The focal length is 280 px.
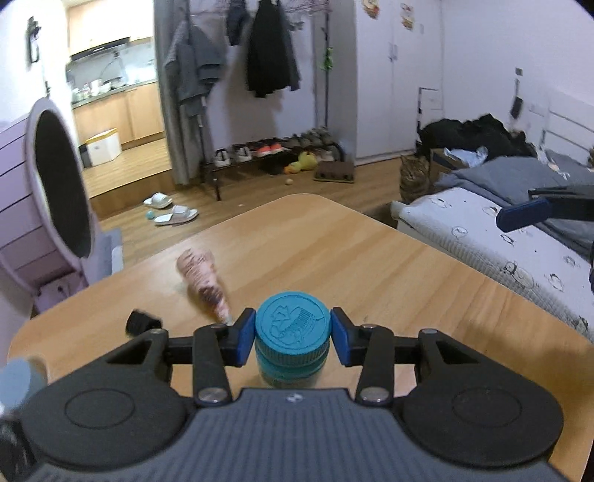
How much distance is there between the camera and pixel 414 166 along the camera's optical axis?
1045mm

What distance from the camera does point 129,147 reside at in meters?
2.69

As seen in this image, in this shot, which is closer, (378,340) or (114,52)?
(378,340)

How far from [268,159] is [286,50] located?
0.85 meters

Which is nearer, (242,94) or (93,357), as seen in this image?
(93,357)

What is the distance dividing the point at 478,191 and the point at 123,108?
11.041 feet

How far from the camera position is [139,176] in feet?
5.77

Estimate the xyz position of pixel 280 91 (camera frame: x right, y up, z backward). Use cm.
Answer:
(-9.9, 117.5, -186.3)

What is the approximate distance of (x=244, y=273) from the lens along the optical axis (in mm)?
319

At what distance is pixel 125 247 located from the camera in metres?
1.30

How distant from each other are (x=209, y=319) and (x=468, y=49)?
107.33 inches

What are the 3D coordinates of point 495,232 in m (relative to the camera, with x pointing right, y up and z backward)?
(0.438, 0.030, -0.483)

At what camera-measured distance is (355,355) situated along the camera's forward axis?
0.10m

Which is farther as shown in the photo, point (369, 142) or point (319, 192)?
point (369, 142)

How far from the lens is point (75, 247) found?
3.488ft

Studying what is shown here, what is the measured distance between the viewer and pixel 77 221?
116.6 cm

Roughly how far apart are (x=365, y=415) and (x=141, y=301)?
11.94 inches

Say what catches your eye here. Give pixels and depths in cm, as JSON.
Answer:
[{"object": "cat", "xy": [414, 176], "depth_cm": 106.4}, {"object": "patterned paper cone", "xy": [202, 282], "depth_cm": 27.1}, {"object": "bed", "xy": [483, 230], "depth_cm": 49.0}, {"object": "teal bottle", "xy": [292, 326], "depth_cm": 13.5}, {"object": "wooden table", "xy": [371, 260], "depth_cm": 32.7}]
